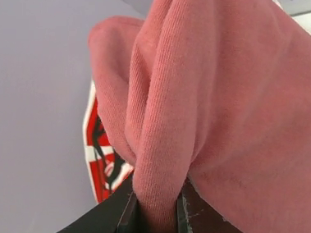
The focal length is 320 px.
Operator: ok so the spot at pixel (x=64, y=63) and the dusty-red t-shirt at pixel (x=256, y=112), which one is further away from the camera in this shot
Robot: the spot at pixel (x=64, y=63)
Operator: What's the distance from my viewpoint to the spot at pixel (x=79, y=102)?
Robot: 450 mm
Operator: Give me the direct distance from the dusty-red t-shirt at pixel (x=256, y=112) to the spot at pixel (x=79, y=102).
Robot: 342 mm
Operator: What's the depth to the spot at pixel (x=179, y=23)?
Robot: 115 mm
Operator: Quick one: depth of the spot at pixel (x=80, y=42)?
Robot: 454 mm
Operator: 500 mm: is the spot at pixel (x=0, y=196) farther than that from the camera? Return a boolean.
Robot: false
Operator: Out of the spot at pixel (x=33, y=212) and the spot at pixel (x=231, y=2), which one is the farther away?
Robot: the spot at pixel (x=33, y=212)
